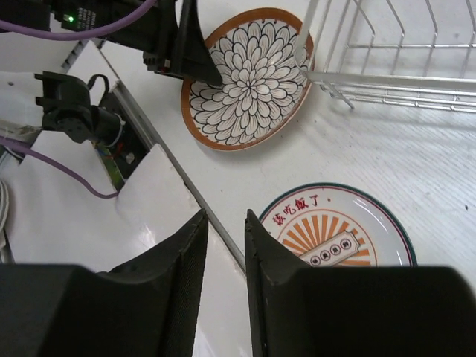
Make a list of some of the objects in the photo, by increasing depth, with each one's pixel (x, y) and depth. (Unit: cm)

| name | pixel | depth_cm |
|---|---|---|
| white wire dish rack | [422, 53] | 31.4 |
| white plate | [323, 224] | 32.6 |
| white plate | [264, 87] | 40.9 |

